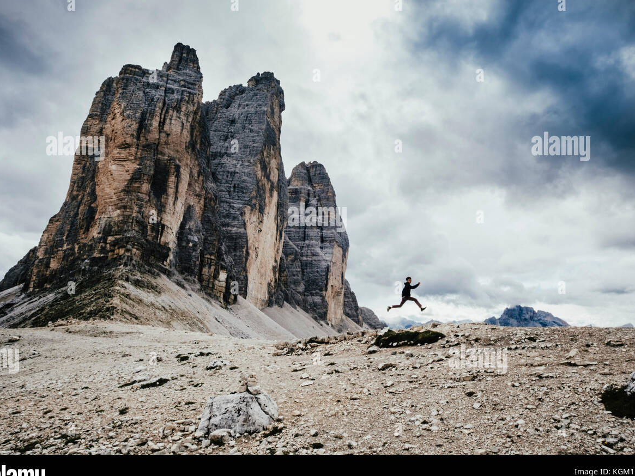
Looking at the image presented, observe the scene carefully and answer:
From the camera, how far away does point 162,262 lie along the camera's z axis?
61.0m

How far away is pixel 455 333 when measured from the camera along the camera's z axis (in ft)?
45.6

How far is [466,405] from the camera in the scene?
7.76 metres

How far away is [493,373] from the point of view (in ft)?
30.8

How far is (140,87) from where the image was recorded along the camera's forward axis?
214 ft

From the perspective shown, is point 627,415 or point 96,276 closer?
point 627,415

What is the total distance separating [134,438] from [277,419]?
127 inches

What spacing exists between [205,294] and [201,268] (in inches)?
263

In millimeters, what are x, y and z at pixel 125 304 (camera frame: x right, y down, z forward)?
(-22941, 7918, 40294)

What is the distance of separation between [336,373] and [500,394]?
5.27 m

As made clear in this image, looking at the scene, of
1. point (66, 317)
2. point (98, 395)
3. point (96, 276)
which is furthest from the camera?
point (96, 276)

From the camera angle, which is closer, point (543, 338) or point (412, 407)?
point (412, 407)

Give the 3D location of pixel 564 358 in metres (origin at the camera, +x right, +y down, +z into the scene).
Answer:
(7.26, 3.56, 9.95)

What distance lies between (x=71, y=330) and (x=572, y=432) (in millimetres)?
34049

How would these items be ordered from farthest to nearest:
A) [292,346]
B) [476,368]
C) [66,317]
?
[66,317], [292,346], [476,368]

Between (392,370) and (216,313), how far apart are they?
58137mm

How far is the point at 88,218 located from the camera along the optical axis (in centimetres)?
6385

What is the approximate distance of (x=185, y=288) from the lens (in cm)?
6349

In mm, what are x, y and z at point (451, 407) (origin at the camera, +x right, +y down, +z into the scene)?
(3075, 3904, 7738)

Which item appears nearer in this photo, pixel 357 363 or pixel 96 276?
pixel 357 363

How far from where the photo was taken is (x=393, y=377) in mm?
10353

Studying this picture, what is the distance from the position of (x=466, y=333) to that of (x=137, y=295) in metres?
43.3

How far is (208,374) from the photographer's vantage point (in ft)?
43.6
